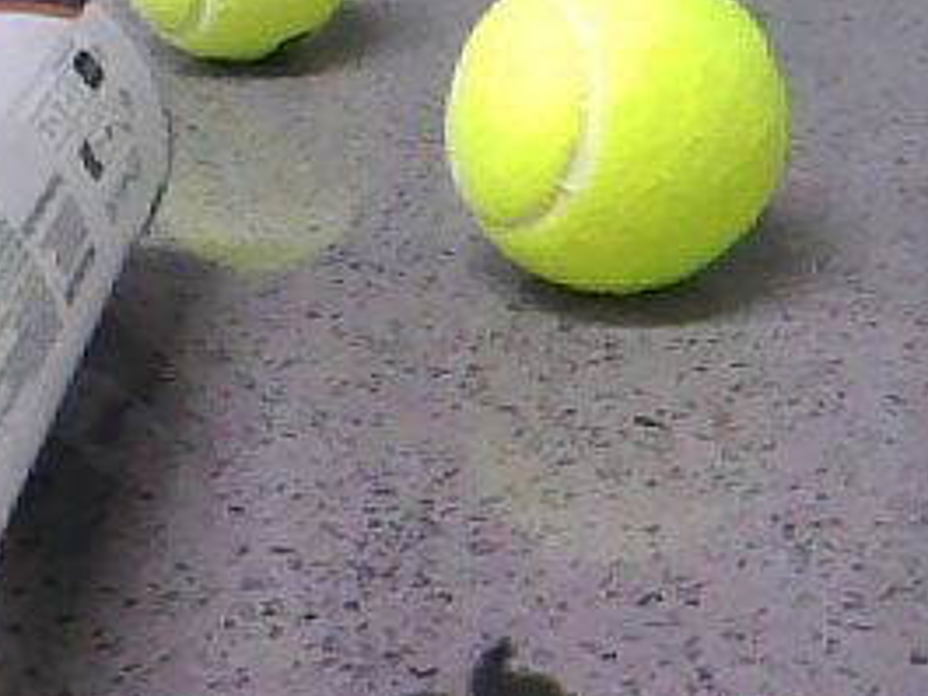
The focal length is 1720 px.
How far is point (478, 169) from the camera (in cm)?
33.2
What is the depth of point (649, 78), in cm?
31.5
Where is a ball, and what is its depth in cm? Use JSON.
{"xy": [614, 103], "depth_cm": 31.4}
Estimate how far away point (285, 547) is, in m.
0.273
